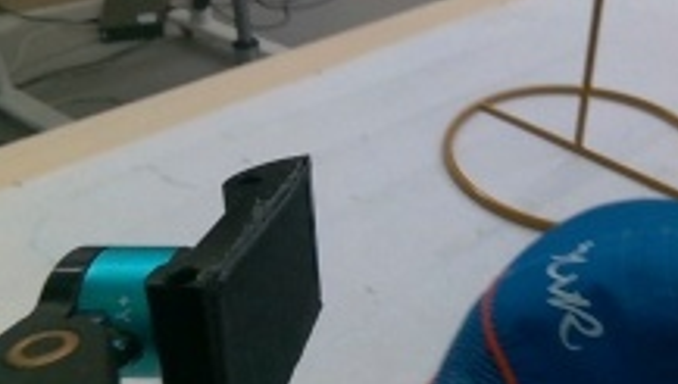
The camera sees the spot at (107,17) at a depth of 223.8 centimeters.
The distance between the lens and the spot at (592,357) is 15.2 centimeters.
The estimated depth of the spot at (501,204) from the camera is 34.0 centimeters.
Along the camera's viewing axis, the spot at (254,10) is 232.8 centimeters out.
